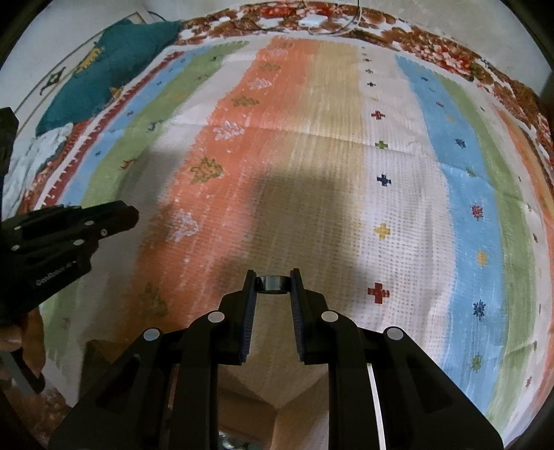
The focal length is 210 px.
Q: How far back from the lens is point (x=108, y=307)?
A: approximately 16.4 cm
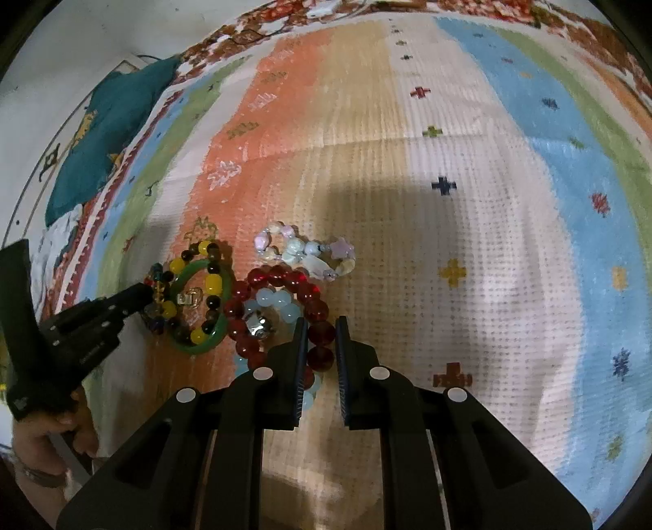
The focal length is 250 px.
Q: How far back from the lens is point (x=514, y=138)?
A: approximately 13.5 cm
